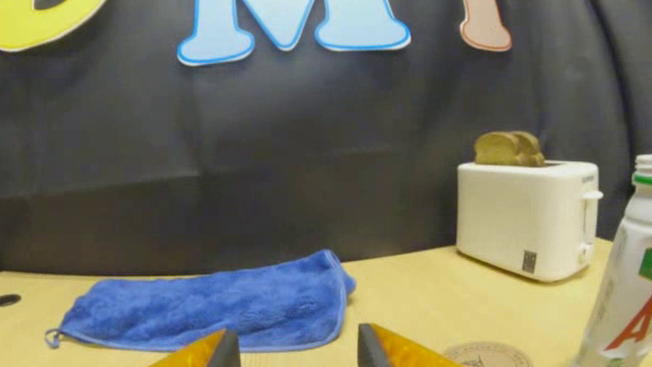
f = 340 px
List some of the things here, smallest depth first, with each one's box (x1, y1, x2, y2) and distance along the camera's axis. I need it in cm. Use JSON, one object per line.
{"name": "white toaster", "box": [456, 160, 601, 281], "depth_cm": 34.2}
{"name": "blue towel", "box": [57, 250, 356, 352], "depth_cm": 36.8}

